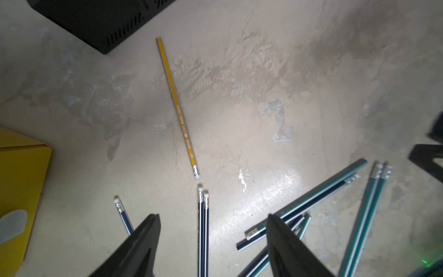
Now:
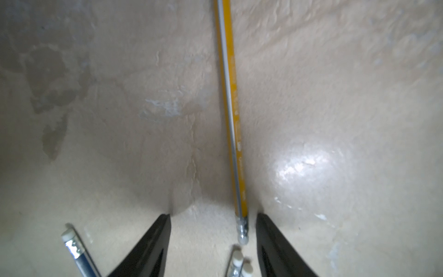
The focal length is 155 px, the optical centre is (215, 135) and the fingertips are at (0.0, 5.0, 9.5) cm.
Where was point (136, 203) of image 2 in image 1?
[151, 173]
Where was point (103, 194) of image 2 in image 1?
[135, 172]
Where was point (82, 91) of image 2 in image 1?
[127, 127]
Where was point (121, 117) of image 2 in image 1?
[143, 133]
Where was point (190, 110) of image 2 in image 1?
[170, 125]
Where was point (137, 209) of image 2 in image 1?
[151, 177]
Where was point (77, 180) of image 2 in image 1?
[122, 168]
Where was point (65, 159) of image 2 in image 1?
[117, 158]
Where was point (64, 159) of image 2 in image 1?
[116, 159]
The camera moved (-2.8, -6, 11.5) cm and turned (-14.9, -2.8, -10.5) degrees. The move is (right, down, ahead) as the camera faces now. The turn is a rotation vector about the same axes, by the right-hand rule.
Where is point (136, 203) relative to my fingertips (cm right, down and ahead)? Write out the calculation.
In image 1: (151, 173)
Lens distortion: small
With the camera's turn undone = (151, 173) rotated by (14.9, 2.8, 10.5) degrees = (159, 121)
Parallax in y = 121 - 203 = -82 px
Pixels from centre = 121 - 135 = -14 px
Depth = (focal length · move down - pixels from centre · move ahead) / parallax = (155 · (-6) - (-14) · 11.5) / (-82) = (-930 - (-161)) / (-82) = -769 / (-82) = 9.4 cm
Right of the camera ≈ -4.7 cm
Down from the camera ≈ 3.8 cm
Offset = (right, down, depth) - fingertips = (-4.7, 3.8, 9.4) - (0.0, 5.0, 9.5) = (-4.7, -1.2, -0.1) cm
Would the fingertips close on that exact spot? maybe
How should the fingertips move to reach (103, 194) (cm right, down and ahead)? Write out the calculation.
In image 1: (135, 172)
Lens distortion: small
With the camera's turn undone = (135, 172) rotated by (14.9, 2.8, 10.5) degrees = (144, 117)
Parallax in y = 117 - 194 = -77 px
Pixels from centre = 117 - 135 = -18 px
Depth = (focal length · move down - pixels from centre · move ahead) / parallax = (155 · (-6) - (-18) · 11.5) / (-77) = (-930 - (-207)) / (-77) = -723 / (-77) = 9.4 cm
Right of the camera ≈ -6.8 cm
Down from the camera ≈ 3.4 cm
Offset = (right, down, depth) - fingertips = (-6.8, 3.4, 9.4) - (0.0, 5.0, 9.5) = (-6.8, -1.6, -0.1) cm
Would the fingertips close on that exact spot? no
